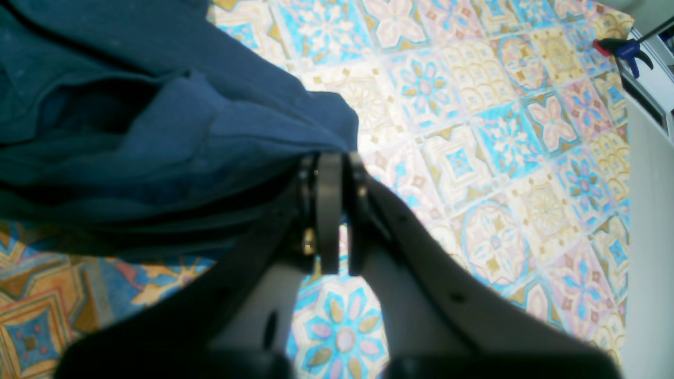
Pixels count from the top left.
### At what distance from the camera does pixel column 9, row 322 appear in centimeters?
~15.3 cm

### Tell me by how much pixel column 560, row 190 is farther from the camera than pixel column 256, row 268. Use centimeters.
~28.0 cm

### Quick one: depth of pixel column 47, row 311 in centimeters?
~16.0 cm

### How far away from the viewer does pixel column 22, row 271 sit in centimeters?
~16.1 cm

